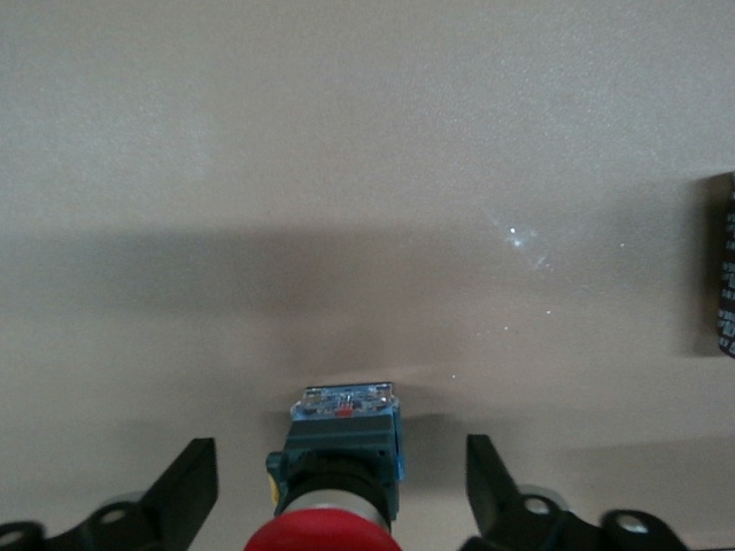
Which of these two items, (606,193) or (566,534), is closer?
(566,534)

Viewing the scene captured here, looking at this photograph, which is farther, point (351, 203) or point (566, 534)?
point (351, 203)

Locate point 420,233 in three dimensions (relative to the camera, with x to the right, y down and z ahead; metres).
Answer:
(0.017, -0.016, 0.154)

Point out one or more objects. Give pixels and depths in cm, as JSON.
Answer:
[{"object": "red button", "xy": [341, 458], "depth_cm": 13.1}]

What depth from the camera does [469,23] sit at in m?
0.14

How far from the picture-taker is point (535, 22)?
0.14 m

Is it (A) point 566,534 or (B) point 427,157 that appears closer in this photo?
(A) point 566,534

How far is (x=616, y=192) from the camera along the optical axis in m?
0.15

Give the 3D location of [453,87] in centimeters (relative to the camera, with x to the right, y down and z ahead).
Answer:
(2.7, -6.3, 14.5)

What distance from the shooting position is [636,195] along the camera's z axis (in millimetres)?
150

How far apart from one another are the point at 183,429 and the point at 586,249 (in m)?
0.16

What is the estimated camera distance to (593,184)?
0.490ft

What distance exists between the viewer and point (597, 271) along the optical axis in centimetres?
15.5

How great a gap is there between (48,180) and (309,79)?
0.10 m

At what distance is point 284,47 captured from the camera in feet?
0.47

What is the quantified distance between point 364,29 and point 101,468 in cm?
19.2

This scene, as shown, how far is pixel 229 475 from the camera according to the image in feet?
0.58
